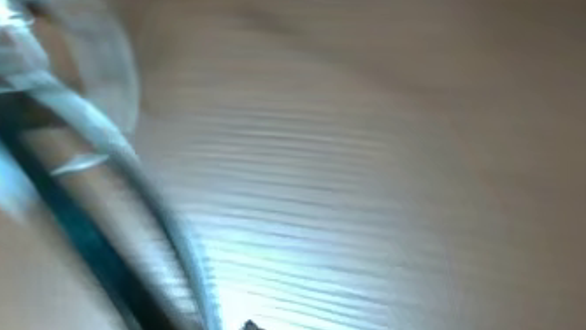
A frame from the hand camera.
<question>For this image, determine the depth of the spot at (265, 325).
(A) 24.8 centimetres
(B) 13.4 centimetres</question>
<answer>A</answer>
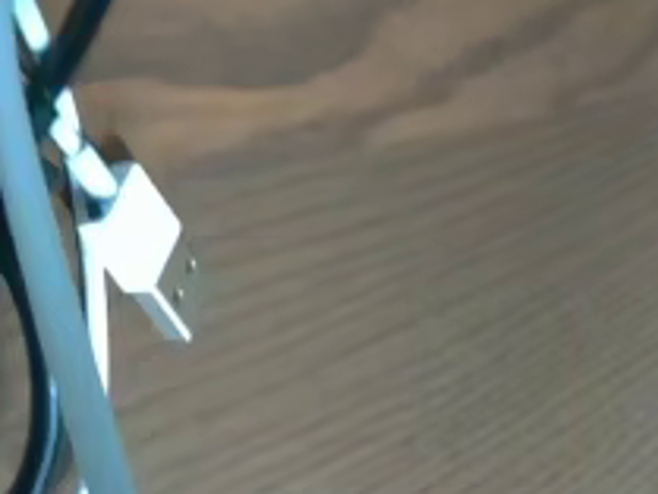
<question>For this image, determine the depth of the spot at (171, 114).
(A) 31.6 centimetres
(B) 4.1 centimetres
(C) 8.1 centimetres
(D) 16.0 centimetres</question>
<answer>D</answer>
